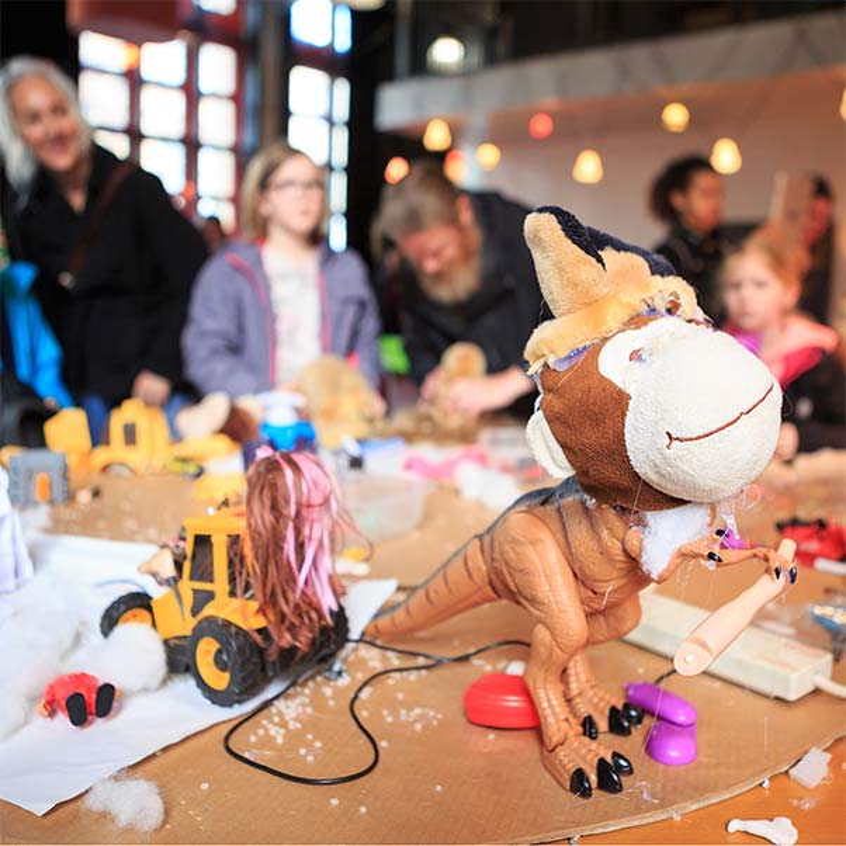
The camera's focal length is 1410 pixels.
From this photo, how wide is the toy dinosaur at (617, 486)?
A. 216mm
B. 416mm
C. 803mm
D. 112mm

A

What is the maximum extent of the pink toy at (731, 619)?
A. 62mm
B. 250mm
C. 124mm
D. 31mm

C

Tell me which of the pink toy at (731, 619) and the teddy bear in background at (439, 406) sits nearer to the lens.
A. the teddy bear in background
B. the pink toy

B

